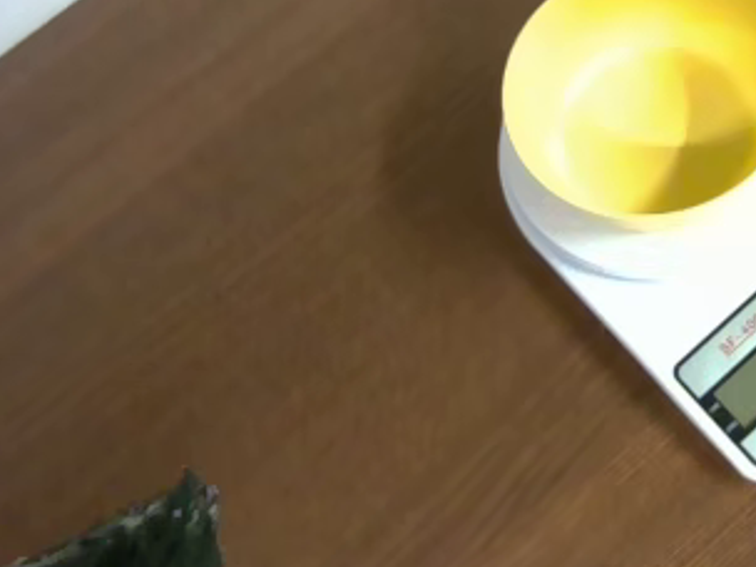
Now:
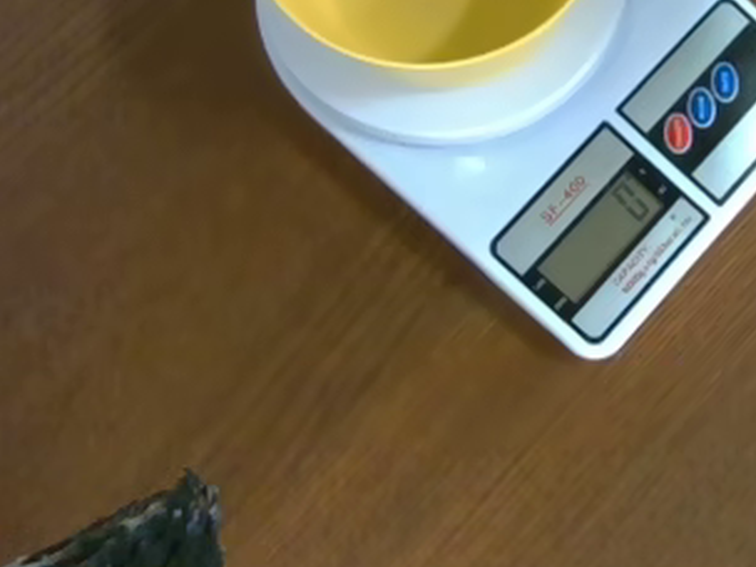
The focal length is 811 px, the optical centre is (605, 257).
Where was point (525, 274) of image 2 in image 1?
[702, 397]
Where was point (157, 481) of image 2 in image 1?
[377, 540]
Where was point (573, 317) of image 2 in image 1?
[742, 440]
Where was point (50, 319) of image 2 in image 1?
[313, 394]
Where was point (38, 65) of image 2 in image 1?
[330, 191]
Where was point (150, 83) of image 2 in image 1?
[410, 210]
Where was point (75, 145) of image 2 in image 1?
[349, 255]
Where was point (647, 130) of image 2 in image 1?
out of view
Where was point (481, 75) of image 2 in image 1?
[679, 224]
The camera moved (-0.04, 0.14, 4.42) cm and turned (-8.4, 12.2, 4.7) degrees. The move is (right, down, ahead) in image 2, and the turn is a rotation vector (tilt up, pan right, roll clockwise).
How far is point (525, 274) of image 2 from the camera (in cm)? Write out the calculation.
In image 1: (702, 397)
Lens distortion: small
Without the rotation = (702, 397) rotated by (8.4, -12.2, -4.7) degrees = (534, 275)
Parallax in x = 534 - 525 = 9 px, too small to triangulate
Depth ~ 30.2 cm
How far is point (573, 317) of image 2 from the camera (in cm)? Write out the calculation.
In image 1: (742, 440)
Lens distortion: small
Without the rotation = (742, 440) rotated by (8.4, -12.2, -4.7) degrees = (576, 312)
Parallax in y = 312 - 317 = -5 px, too small to triangulate
Depth ~ 30.3 cm
